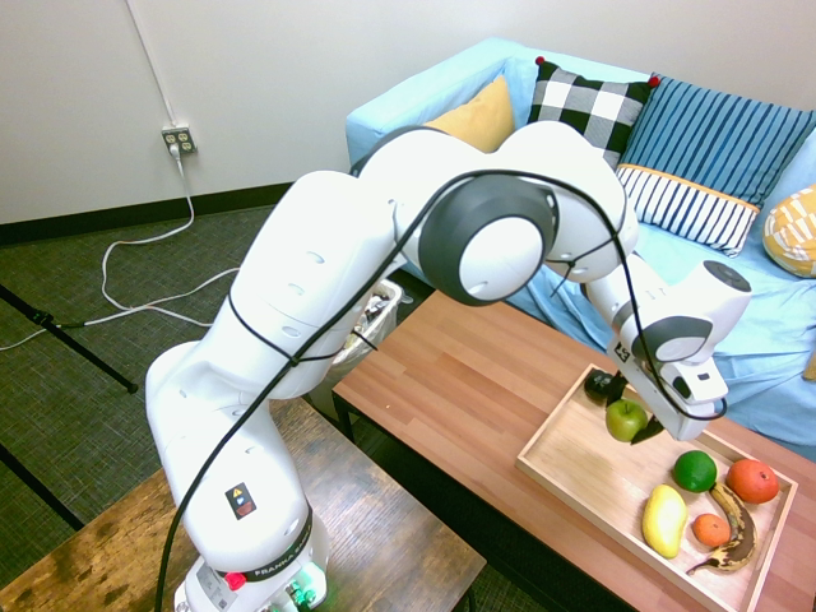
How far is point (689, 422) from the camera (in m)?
0.73
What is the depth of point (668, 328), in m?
0.64
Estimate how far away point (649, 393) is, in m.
0.81
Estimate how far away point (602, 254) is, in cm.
49.8
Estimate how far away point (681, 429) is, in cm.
74.8
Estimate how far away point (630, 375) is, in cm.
84.6
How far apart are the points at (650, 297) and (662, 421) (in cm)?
24.7
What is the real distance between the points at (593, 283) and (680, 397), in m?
0.21
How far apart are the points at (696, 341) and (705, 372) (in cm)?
10.5
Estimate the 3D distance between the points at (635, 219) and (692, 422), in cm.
38.6
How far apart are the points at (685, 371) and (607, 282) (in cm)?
17.4
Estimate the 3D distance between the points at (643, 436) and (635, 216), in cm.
48.1
